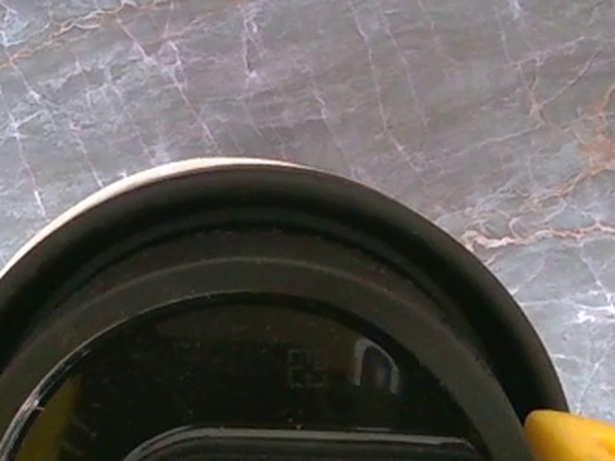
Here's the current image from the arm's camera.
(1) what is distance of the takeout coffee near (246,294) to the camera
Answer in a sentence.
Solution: It's about 8.3 centimetres away.
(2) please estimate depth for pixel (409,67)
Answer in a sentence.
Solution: It's roughly 21.1 centimetres from the lens.
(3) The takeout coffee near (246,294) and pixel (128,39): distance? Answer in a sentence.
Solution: That's roughly 14.6 centimetres.
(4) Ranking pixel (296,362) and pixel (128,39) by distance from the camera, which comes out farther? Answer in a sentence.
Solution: I think pixel (128,39).
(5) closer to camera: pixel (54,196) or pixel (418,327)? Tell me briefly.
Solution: Pixel (418,327), I think.
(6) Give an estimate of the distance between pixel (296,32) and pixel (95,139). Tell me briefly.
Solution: Roughly 6.7 centimetres in a straight line.
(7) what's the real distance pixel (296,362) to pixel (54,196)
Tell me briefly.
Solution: Roughly 14.6 centimetres in a straight line.
